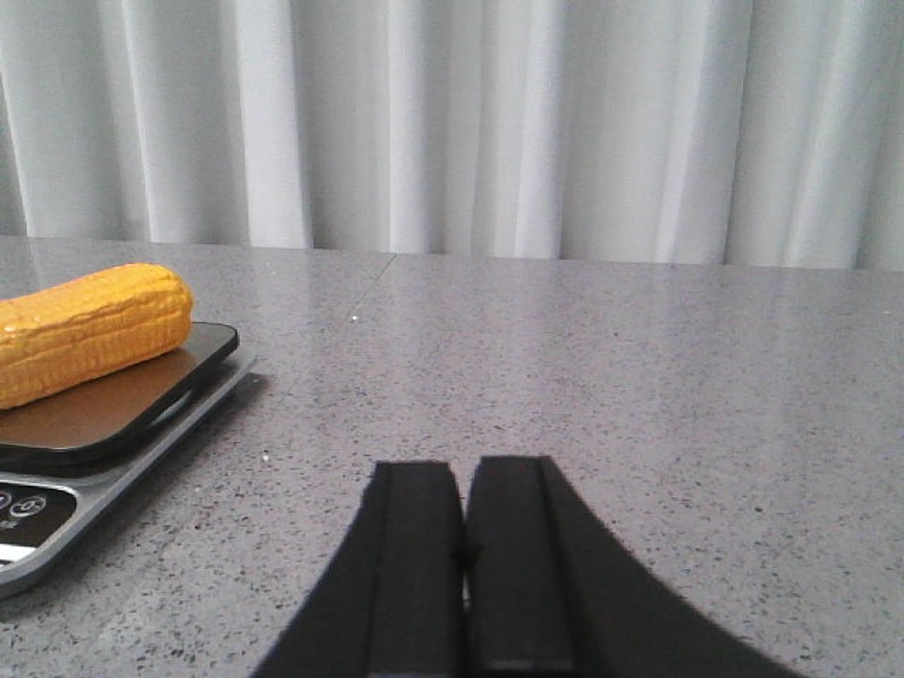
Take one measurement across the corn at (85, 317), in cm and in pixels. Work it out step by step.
Physical span ~ 4.7 cm
Endpoints: (74, 280), (103, 375)
Span in the image = sqrt((103 - 74)**2 + (375 - 280)**2) = 99 px
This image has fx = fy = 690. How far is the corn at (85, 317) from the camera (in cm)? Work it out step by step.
Distance = focal length * physical span / span in the image = 690 * 4.7 / 99 = 32.8 cm
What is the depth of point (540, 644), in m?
0.070
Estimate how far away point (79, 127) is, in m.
0.740
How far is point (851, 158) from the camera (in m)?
0.644
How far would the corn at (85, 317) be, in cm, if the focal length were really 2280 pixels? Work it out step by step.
Distance = focal length * physical span / span in the image = 2280 * 4.7 / 99 = 108.2 cm
